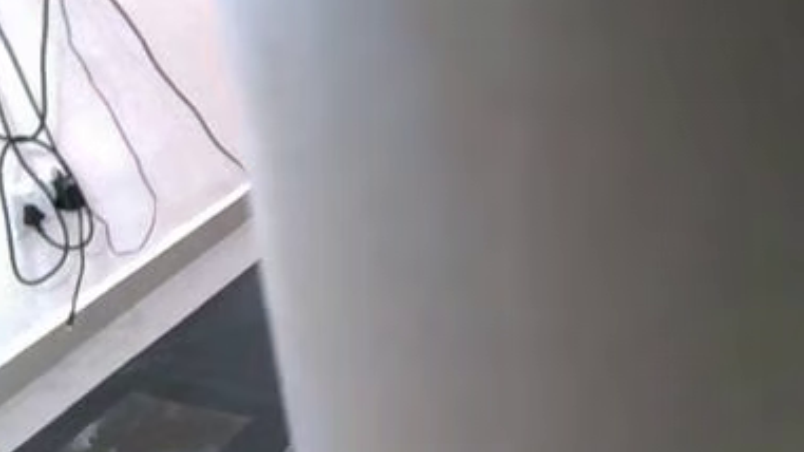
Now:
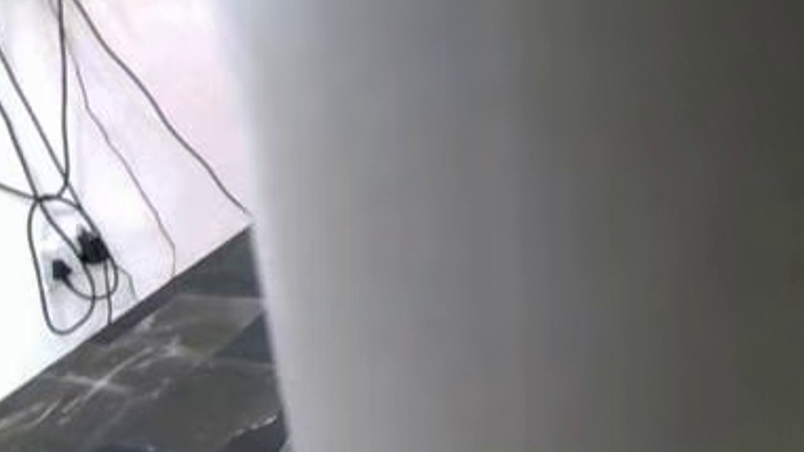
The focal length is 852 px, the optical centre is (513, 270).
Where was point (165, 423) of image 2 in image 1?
out of view
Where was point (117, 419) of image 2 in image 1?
out of view
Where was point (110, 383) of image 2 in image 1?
out of view
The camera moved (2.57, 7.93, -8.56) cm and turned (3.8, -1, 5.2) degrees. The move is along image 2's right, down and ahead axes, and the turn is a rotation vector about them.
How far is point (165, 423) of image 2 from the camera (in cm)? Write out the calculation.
Match in image 1: out of view, so can't triangulate
Depth by eye ≈ 35.5 cm
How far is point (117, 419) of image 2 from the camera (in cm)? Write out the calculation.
Match in image 1: out of view, so can't triangulate
Depth by eye ≈ 36.4 cm
